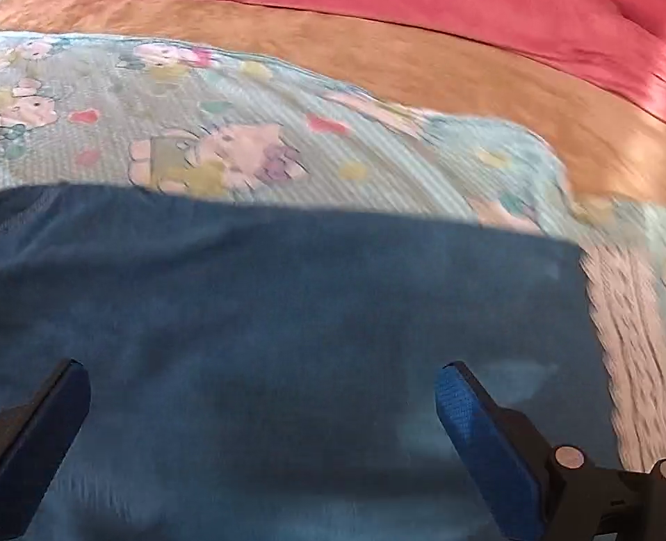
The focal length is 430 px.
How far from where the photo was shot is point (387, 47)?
1.499 ft

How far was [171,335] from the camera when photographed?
190 millimetres

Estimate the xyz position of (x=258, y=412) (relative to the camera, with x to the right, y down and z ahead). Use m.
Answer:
(-0.030, 0.060, 0.171)

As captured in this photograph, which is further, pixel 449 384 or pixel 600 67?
pixel 600 67

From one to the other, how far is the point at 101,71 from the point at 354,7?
1.149ft

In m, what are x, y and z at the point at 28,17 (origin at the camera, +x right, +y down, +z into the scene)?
(-0.478, -0.415, 0.469)

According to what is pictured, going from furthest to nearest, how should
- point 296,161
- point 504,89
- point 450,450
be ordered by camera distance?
point 504,89
point 296,161
point 450,450

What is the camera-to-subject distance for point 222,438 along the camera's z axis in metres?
0.159

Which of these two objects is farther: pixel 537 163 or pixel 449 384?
pixel 537 163

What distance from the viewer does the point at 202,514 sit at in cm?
13.9

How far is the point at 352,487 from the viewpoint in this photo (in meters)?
0.152

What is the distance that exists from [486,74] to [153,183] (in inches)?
15.90

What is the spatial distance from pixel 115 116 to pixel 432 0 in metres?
0.456

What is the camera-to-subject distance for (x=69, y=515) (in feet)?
0.405

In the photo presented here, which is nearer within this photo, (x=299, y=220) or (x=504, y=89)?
(x=299, y=220)

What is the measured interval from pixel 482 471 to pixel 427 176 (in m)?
0.239

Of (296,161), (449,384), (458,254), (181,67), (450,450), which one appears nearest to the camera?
(449,384)

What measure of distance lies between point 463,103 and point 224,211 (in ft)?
0.929

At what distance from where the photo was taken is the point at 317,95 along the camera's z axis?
0.345 m

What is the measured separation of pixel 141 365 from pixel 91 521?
0.077 meters

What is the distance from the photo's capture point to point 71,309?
18.4 centimetres

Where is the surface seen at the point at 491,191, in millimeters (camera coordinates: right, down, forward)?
(121, -57, 302)

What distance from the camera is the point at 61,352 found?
171 millimetres
